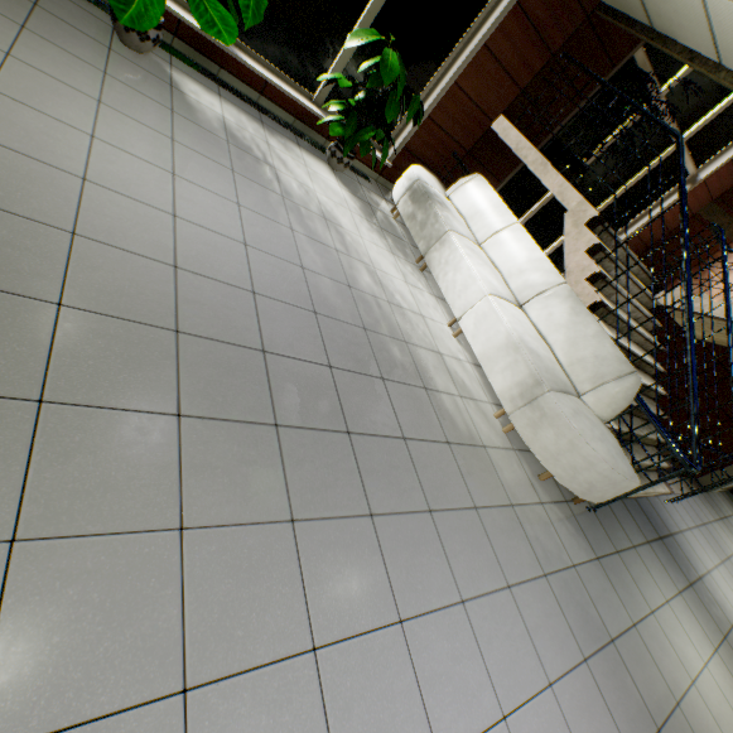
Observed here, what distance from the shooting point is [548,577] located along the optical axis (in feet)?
9.59

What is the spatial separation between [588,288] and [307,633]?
4405 mm

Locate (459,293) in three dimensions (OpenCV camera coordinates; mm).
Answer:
(1015, -805, 4421)

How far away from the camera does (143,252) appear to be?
7.33 feet

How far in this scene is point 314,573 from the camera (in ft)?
5.88

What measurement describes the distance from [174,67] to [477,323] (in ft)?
13.0

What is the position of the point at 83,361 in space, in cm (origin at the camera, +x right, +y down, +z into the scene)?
(-119, -2, 167)

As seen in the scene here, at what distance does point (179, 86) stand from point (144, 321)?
3091 mm

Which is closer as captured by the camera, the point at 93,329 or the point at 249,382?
the point at 93,329

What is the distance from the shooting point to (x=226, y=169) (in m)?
3.40

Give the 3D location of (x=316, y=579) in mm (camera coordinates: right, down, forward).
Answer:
(-223, 932, 1779)

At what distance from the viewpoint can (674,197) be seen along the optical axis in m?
8.42

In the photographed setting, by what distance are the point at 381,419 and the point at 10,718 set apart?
2071mm

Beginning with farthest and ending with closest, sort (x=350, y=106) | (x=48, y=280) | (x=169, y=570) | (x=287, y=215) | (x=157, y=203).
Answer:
(x=350, y=106)
(x=287, y=215)
(x=157, y=203)
(x=48, y=280)
(x=169, y=570)

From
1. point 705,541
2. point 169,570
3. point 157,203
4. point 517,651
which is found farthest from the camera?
point 705,541

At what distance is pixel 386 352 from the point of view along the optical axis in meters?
3.32

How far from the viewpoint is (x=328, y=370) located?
2.69m

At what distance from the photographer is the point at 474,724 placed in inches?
73.7

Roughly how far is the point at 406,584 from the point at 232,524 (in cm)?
97

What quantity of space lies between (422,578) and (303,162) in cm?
443

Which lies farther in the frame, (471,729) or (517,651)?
(517,651)

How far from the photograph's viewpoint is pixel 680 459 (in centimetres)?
351

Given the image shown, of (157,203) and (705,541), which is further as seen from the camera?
(705,541)
